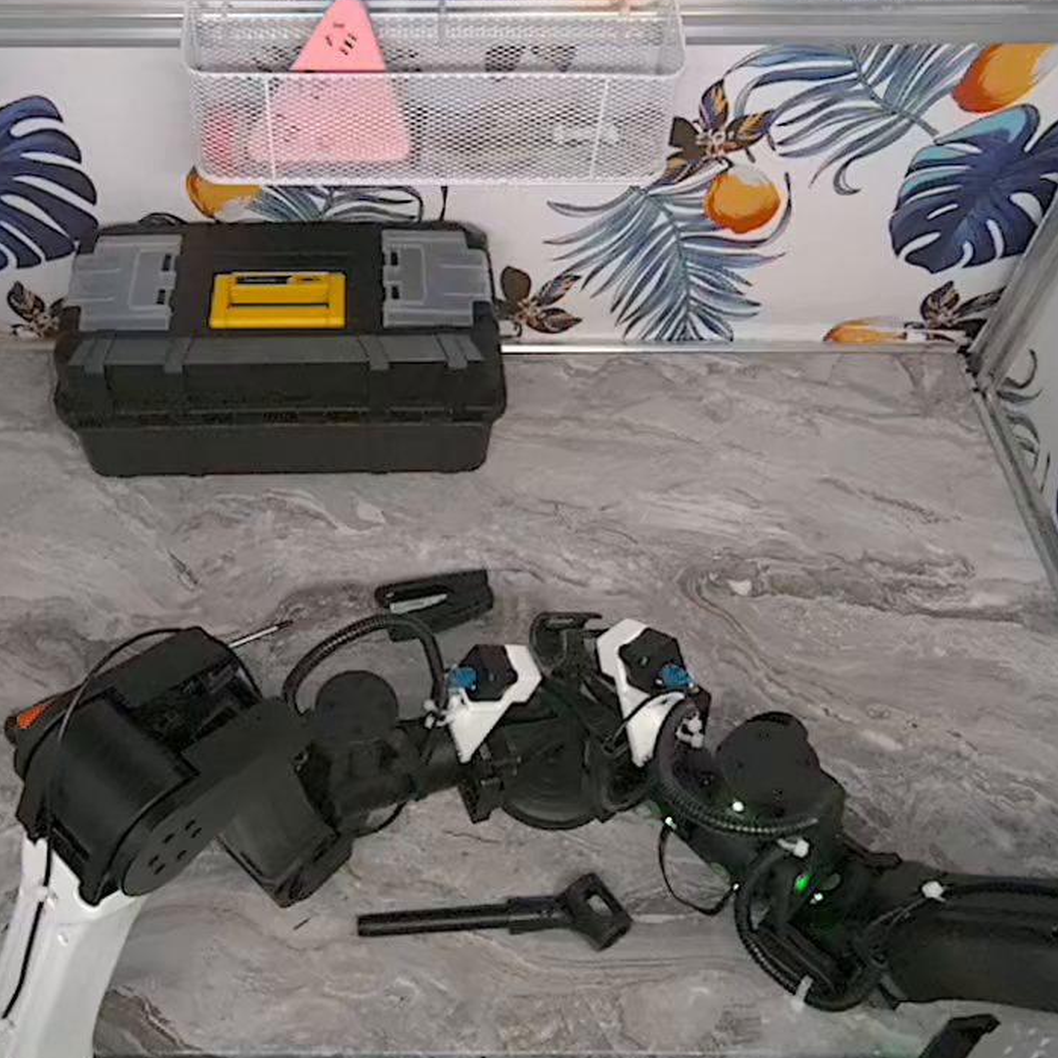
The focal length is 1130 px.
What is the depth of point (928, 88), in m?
1.023
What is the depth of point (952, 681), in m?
0.989
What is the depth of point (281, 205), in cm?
112.7
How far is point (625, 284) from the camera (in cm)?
120.8
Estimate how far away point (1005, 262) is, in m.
1.189
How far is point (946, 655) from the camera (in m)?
1.007
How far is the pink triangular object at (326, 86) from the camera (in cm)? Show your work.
True span ≈ 12.2 cm
Edges: (326, 8), (326, 164)
Span in the image = 164 − 8 = 156 px
Depth = focal length × true span / span in the image = 1130 × 12.2 / 156 = 88.4 cm
